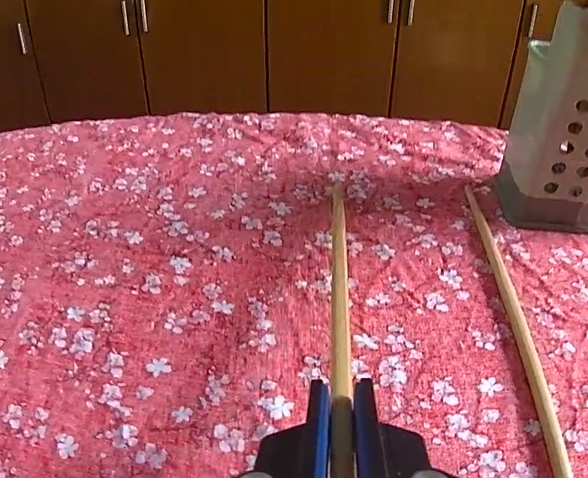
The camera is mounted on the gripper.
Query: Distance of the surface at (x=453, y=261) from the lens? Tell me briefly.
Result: It's roughly 9.7 inches from the lens.
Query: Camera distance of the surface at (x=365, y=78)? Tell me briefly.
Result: Roughly 53.8 inches.
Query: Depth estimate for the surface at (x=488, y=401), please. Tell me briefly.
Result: The depth is 7.1 inches.
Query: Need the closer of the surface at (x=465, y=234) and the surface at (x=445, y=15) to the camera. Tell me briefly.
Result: The surface at (x=465, y=234), by the look of it.
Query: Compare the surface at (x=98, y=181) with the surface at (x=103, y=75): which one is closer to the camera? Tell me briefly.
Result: The surface at (x=98, y=181) is closer to the camera.
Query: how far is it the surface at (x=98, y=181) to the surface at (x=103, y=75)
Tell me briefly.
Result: I'd say 48.6 inches.
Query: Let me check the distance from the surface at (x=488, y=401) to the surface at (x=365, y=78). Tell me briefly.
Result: Approximately 52.2 inches.
